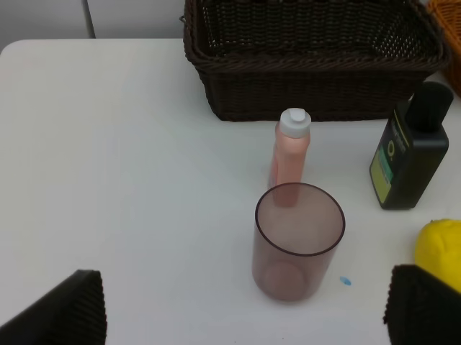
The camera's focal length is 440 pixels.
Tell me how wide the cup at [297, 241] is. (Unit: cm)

~6.5 centimeters

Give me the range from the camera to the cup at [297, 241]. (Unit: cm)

~37.4 centimeters

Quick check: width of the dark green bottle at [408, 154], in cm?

~6.6 centimeters

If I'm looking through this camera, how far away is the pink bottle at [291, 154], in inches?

~16.0 inches

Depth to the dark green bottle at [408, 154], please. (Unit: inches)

~15.8 inches

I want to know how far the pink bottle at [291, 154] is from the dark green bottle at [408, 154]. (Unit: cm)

~10.6 centimeters

